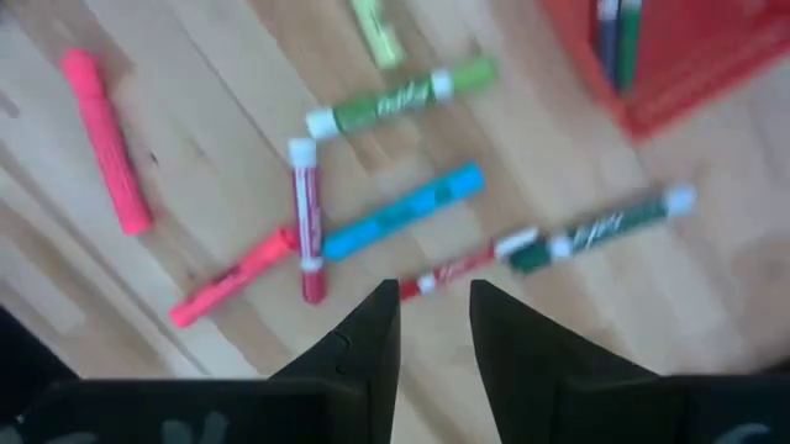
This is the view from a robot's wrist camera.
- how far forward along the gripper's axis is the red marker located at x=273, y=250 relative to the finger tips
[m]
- 0.164 m or so.
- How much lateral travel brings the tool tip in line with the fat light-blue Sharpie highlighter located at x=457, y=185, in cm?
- 2.9 cm right or so.
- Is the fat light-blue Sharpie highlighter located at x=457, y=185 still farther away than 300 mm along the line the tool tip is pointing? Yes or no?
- no
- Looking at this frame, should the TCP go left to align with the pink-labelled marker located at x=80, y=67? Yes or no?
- yes
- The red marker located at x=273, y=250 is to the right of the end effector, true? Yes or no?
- no
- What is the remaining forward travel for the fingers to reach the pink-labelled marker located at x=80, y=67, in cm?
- Approximately 17.4 cm.
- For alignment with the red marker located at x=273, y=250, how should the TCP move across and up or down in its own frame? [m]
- It's 0.098 m left and 0.062 m down.
